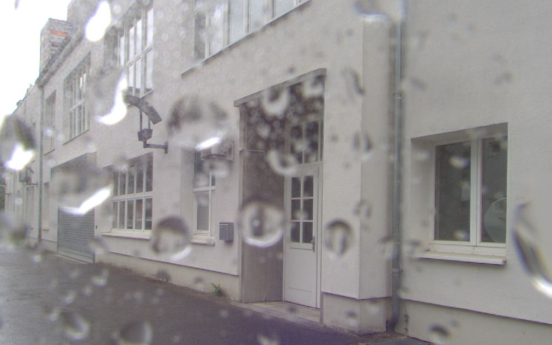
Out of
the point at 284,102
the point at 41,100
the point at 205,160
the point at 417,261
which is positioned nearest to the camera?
the point at 417,261

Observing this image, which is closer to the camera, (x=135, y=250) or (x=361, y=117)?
(x=361, y=117)

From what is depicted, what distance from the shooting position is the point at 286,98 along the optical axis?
28.9ft

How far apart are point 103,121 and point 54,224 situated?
9.00 metres

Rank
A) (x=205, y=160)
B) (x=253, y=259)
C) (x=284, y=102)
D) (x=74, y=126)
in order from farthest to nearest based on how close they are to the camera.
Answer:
(x=74, y=126) > (x=205, y=160) > (x=253, y=259) > (x=284, y=102)

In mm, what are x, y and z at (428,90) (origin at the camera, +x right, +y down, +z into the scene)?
(1897, -983, 7067)

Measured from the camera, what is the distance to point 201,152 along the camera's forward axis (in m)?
10.0

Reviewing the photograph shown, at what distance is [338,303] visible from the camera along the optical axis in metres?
7.37

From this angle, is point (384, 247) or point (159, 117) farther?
point (159, 117)

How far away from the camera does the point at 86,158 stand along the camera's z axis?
59.3ft

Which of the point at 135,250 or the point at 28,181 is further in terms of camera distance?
the point at 28,181

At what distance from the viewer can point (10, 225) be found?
37.7m

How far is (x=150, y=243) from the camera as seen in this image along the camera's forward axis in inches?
528

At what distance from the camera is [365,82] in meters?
7.25

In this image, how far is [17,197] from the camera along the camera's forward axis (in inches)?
1386

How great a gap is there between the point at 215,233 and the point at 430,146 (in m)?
4.86

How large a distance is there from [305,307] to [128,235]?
739 centimetres

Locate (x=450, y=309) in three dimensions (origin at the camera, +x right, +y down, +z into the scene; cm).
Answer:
(208, 158, 656)

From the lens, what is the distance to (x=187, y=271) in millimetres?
11520

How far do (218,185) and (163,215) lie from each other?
300cm

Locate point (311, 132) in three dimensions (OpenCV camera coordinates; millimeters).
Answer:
(687, -758, 10747)

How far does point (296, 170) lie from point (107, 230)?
989 centimetres

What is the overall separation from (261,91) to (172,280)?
521cm
